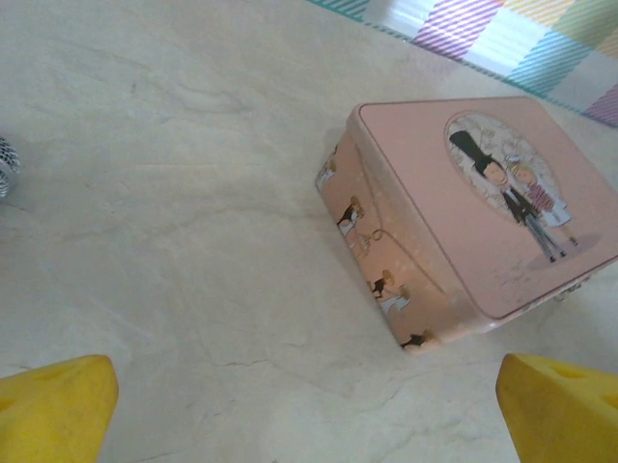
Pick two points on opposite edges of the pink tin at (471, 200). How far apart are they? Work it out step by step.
Physical span ≈ 17.6 cm
Edges: (420, 101), (527, 309)
Span in pixels = √((527 − 420)² + (309 − 101)²) = 234 px
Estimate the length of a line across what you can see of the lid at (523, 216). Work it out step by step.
Physical span ≈ 17.0 cm
Edges: (446, 101), (568, 282)
Span in pixels = √((568 − 446)² + (282 − 101)²) = 218 px
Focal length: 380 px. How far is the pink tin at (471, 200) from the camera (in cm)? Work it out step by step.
Distance = focal length × physical span / span in pixels = 380 × 17.6 / 234 = 28.6 cm
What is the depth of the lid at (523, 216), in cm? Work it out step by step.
Distance = focal length × physical span / span in pixels = 380 × 17.0 / 218 = 29.6 cm
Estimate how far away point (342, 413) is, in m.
0.248
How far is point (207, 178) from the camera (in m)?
0.303
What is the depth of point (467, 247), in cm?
24.3
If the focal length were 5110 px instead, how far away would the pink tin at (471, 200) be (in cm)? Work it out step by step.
Distance = focal length × physical span / span in pixels = 5110 × 17.6 / 234 = 384.3 cm
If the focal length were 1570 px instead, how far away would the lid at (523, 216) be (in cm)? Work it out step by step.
Distance = focal length × physical span / span in pixels = 1570 × 17.0 / 218 = 122.4 cm
